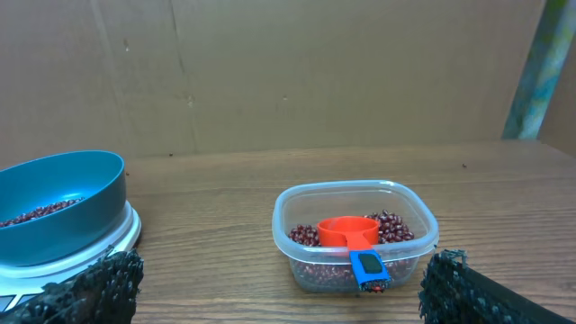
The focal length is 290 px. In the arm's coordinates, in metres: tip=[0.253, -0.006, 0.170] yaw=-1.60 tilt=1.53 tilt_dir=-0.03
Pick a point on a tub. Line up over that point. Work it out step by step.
Tub: at (310, 273)
Spot straight below the gripper: below the picture
Gap right in the picture ≈ 0.016 m
Gap up in the picture ≈ 0.130 m
Picture right, in the arm's axes = (cos(yaw), sin(yaw)) = (cos(-1.60), sin(-1.60)) = (-0.029, -1.000)
Picture up, in the arm's axes = (-sin(yaw), cos(yaw)) = (1.000, -0.029)
Move = gap right · picture right + gap up · picture up = 0.016 · (-0.029, -1.000) + 0.130 · (1.000, -0.029) = (0.130, -0.020) m
Target = tip + move = (0.253, -0.006) + (0.130, -0.020) = (0.383, -0.026) m
Length of the move = √(0.130² + (-0.020)²) = 0.132 m
Lined up to begin with (within 0.02 m)? 0.132 ≥ 0.02, so no
